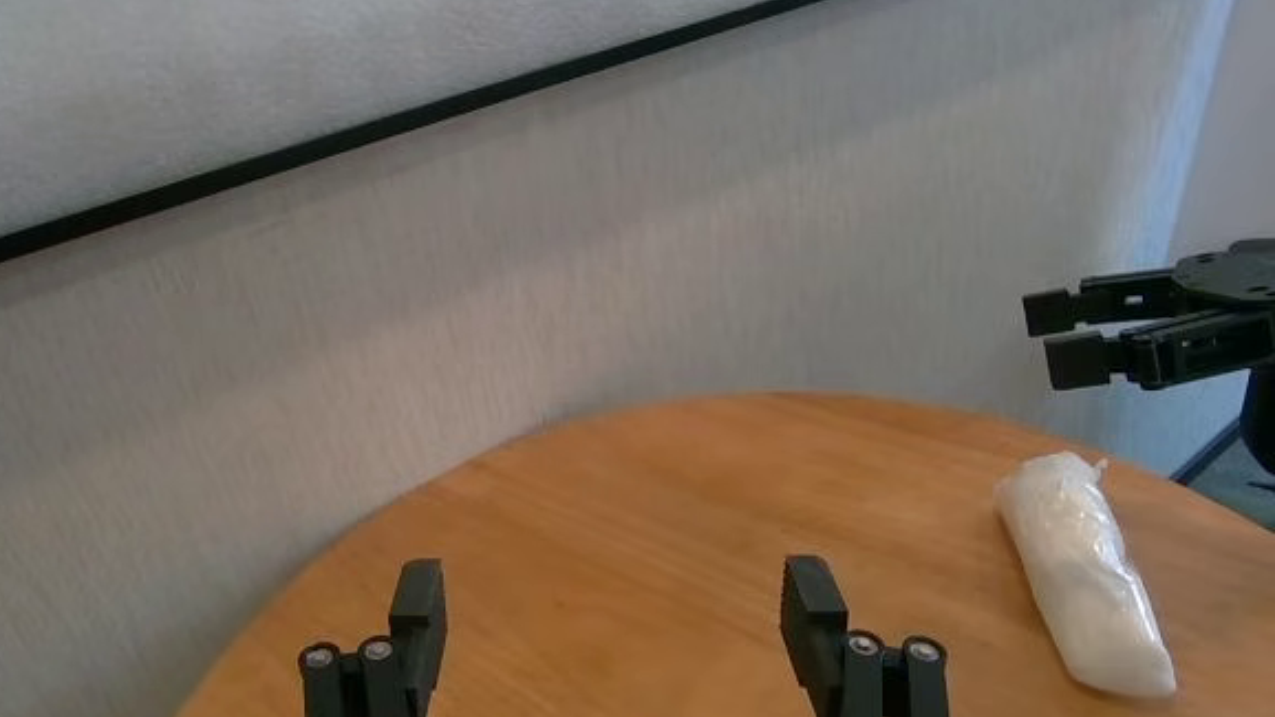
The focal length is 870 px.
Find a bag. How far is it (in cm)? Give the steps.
Location: (1081, 568)
Opposite edges: (1041, 458), (1122, 696)
Span in the image = √((1122 - 1041)² + (696 - 458)²) = 251 px
Real span ≈ 12.4 cm
Depth = focal length × real span / span in the image = 870 × 12.4 / 251 = 43.0 cm
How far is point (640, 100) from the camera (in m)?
0.59
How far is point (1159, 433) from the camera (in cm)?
137.6
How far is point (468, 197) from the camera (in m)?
0.54
